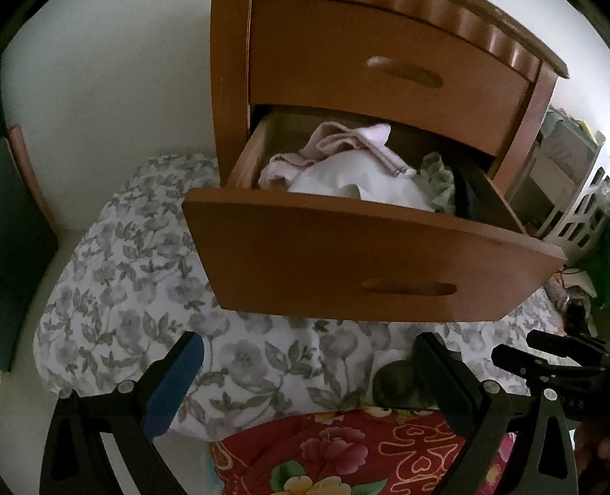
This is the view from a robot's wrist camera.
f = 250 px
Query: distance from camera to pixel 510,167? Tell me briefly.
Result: Pixel 510,167 is at a depth of 0.284 meters.
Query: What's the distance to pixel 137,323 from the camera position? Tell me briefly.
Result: In camera coordinates, pixel 137,323 has a depth of 0.339 meters.
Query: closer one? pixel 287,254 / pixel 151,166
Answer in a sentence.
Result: In the comparison between pixel 287,254 and pixel 151,166, the closer to the camera is pixel 287,254.
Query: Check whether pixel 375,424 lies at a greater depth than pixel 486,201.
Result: no
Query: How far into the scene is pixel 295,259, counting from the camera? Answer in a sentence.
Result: The distance from the camera to pixel 295,259 comes out to 0.186 meters.
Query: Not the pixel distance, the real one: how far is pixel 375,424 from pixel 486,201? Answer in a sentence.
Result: Taking depth into account, pixel 375,424 and pixel 486,201 are 0.349 meters apart.
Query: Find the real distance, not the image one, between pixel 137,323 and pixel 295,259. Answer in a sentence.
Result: In the real scene, pixel 137,323 and pixel 295,259 are separated by 0.340 meters, point to point.
